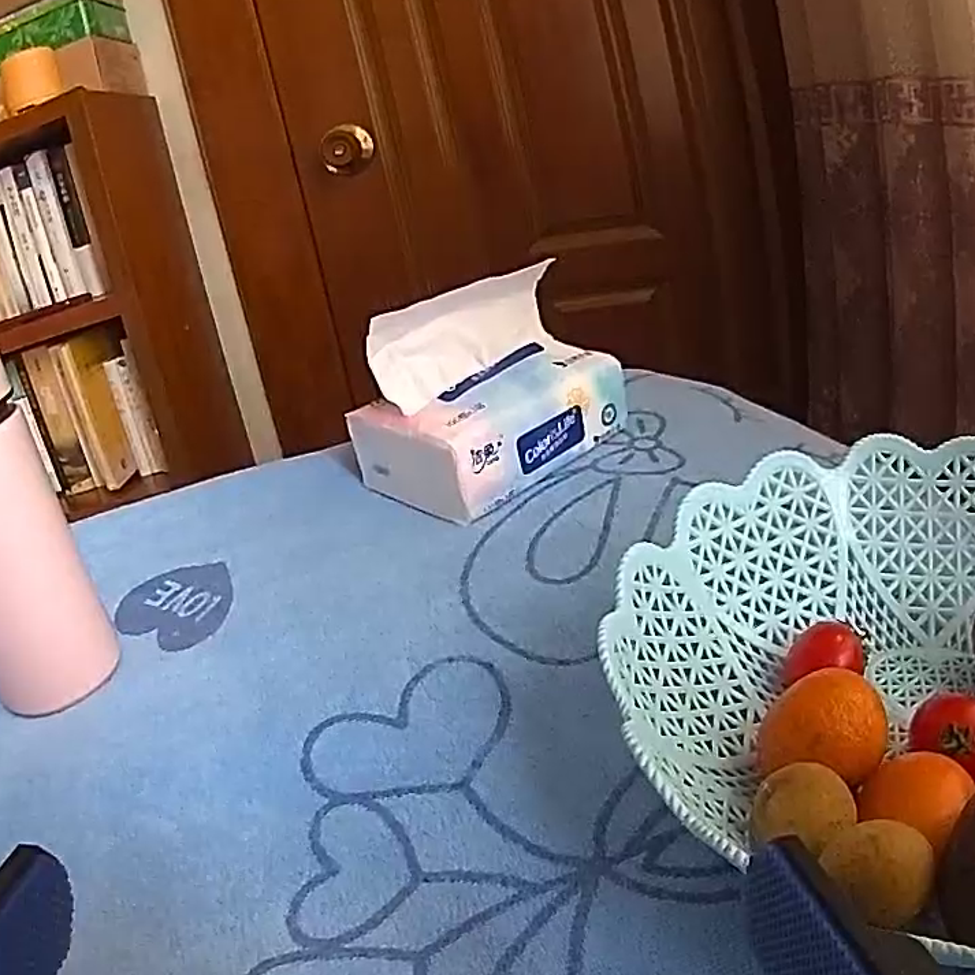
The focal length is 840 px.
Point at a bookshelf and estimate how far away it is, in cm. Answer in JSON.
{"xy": [114, 134], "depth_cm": 86.6}
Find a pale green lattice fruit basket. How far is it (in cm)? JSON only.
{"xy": [904, 536], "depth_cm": 27.1}
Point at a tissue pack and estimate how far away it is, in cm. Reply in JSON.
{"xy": [532, 406], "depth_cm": 41.0}
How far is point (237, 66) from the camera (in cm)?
96.7
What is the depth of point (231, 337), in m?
1.172
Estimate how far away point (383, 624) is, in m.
0.346
